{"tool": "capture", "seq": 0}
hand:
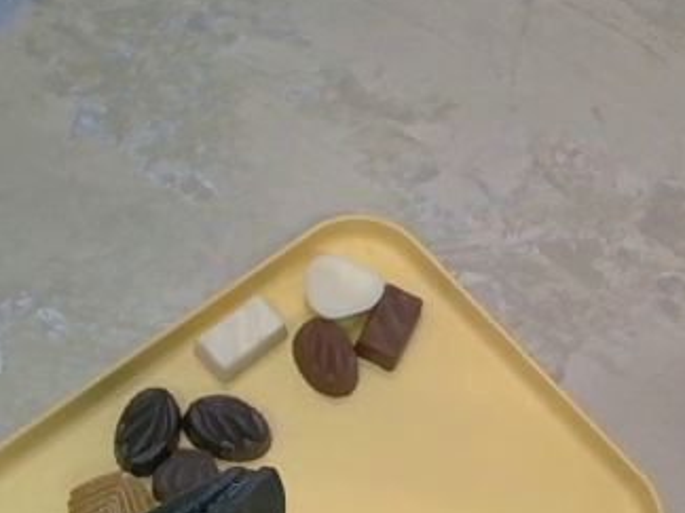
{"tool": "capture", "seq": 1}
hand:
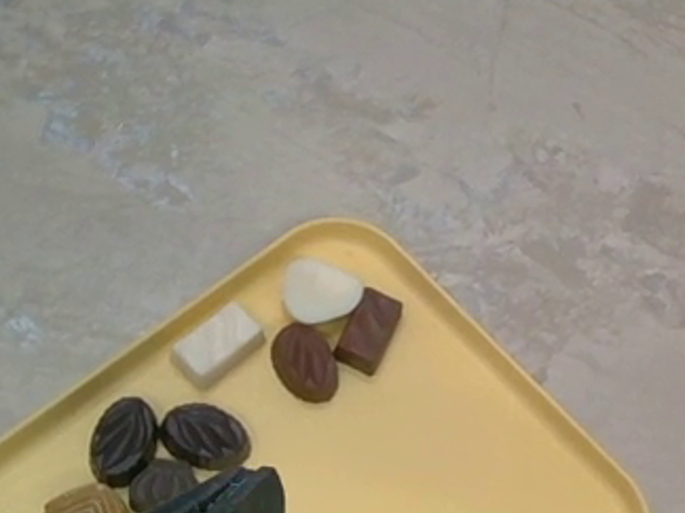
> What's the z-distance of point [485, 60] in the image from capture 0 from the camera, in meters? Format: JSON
{"answer_m": 0.510}
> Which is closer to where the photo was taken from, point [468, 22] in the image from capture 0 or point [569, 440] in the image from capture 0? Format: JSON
{"answer": "point [569, 440] in the image from capture 0"}
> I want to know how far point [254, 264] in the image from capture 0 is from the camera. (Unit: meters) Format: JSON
{"answer_m": 0.438}
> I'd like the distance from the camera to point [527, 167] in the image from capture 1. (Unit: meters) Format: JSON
{"answer_m": 0.479}
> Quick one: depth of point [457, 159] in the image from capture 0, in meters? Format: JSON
{"answer_m": 0.478}
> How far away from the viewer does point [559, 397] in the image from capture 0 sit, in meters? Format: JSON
{"answer_m": 0.411}
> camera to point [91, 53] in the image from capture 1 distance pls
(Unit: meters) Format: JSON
{"answer_m": 0.479}
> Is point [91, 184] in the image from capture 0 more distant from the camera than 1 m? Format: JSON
{"answer": false}
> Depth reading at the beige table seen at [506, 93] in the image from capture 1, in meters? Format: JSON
{"answer_m": 0.499}
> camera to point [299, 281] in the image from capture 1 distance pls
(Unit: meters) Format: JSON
{"answer_m": 0.415}
